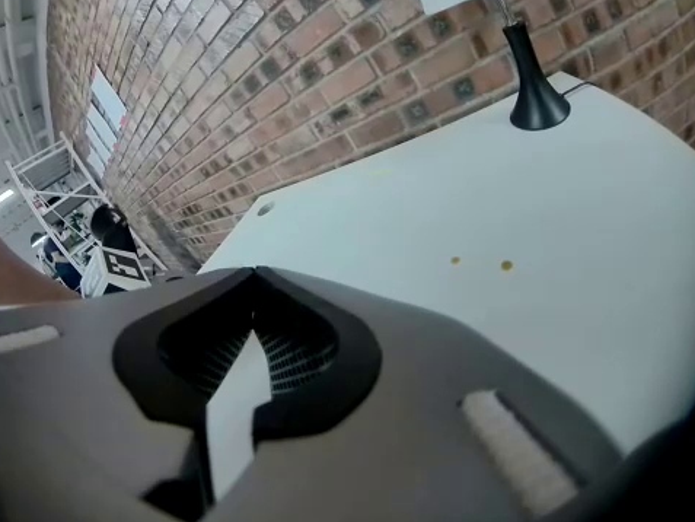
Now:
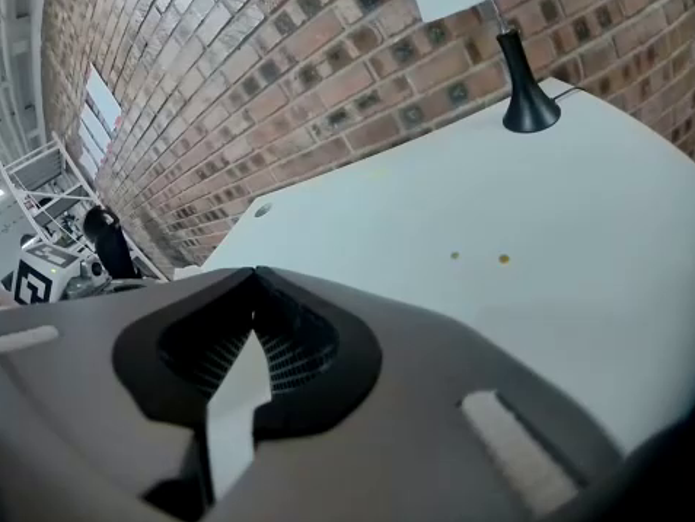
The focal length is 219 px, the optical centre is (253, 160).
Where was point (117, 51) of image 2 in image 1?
[120, 52]
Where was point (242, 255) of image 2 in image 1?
[243, 255]
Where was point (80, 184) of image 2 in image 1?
[89, 183]
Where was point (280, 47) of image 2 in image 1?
[280, 44]
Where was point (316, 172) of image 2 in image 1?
[319, 171]
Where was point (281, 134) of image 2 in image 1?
[284, 132]
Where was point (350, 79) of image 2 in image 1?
[352, 75]
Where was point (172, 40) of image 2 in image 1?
[173, 39]
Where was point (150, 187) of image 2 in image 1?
[156, 185]
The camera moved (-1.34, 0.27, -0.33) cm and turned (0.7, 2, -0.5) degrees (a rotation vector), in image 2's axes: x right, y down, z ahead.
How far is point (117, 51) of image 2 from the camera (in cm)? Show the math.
In image 1: (120, 52)
Lens distortion: too large to triangulate
Estimated depth ≈ 73.2 cm
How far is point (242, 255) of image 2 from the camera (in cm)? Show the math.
In image 1: (243, 255)
Lens distortion: small
Corrected for the turn = (243, 255) rotated by (-0.7, -2, 0.5) degrees = (234, 258)
Shift in x = 234 - 242 = -8 px, too small to triangulate
Estimated depth ≈ 44.0 cm
